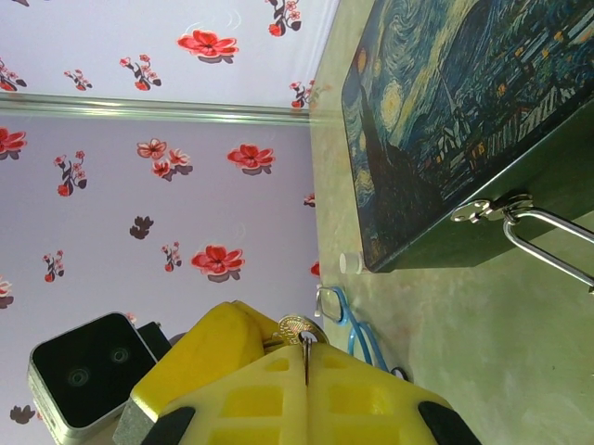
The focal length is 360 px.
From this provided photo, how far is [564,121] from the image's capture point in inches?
4.37

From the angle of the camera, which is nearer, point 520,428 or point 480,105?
point 480,105

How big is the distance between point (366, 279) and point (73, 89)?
2.594ft

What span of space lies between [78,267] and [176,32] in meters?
0.527

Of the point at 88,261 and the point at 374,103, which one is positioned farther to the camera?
the point at 88,261

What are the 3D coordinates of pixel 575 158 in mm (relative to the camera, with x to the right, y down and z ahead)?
(102, -24, 132)

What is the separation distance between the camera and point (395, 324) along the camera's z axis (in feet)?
1.365

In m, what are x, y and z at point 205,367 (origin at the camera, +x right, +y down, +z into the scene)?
(-0.025, 0.039, 0.096)

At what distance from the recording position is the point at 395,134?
226mm

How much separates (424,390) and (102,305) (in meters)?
0.832

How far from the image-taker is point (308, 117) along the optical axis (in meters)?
0.951

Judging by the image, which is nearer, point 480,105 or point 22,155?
point 480,105

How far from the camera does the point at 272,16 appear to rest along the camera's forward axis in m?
0.667

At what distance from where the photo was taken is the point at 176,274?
2.635 feet

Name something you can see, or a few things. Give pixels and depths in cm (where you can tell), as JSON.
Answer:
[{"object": "small silver hasp", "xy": [484, 211], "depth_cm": 16.6}, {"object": "key", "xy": [299, 328], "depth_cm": 10.4}, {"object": "padlock", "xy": [548, 259]}]

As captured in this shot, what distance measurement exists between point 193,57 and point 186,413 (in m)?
0.820

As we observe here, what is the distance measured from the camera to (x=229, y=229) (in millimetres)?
855

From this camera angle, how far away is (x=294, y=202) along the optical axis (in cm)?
90.3
